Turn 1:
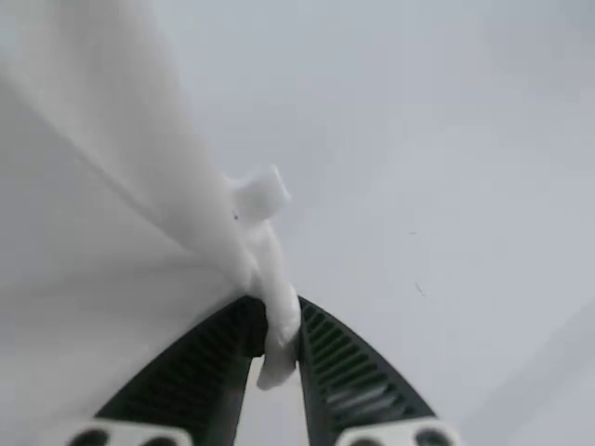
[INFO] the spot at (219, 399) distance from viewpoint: 0.08 m
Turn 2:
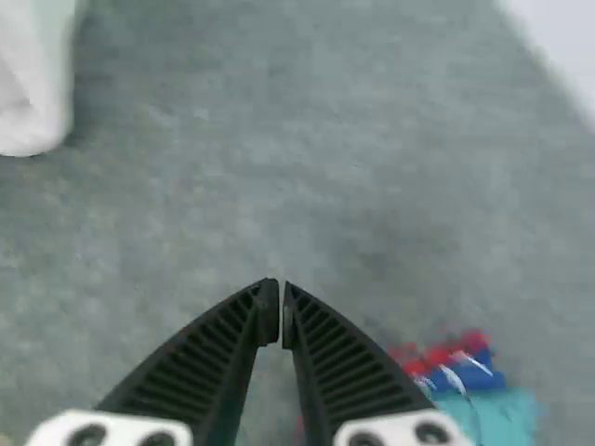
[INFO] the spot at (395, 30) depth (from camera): 0.35 m
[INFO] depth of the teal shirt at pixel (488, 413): 0.31 m
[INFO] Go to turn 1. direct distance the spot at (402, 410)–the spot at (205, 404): 0.04 m
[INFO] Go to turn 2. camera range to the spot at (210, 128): 0.29 m
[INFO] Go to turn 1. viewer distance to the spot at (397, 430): 0.08 m
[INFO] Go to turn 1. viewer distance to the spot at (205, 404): 0.08 m
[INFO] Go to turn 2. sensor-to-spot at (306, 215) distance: 0.31 m
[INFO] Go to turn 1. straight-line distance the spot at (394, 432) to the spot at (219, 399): 0.03 m
